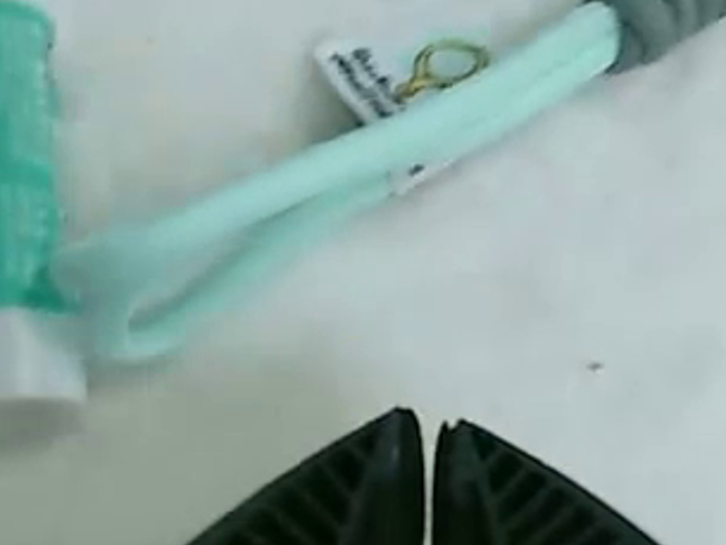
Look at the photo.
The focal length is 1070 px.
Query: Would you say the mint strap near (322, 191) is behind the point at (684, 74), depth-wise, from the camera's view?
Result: No
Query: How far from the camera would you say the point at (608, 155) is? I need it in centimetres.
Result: About 20.9cm
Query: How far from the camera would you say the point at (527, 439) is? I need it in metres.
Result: About 0.191m
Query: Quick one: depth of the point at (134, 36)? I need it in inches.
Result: About 8.6in
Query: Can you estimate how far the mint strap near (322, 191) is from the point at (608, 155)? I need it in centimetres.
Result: About 6.1cm
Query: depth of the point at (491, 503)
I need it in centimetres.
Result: About 12.0cm
